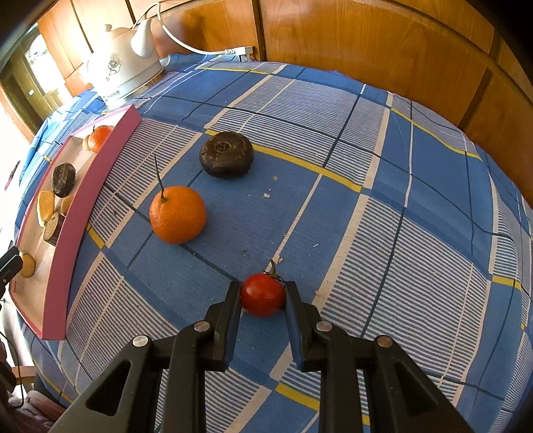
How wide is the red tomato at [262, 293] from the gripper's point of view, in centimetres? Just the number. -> 2.5
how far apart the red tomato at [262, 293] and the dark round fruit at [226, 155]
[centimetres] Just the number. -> 10.5
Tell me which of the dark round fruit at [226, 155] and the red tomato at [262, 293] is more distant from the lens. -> dark round fruit
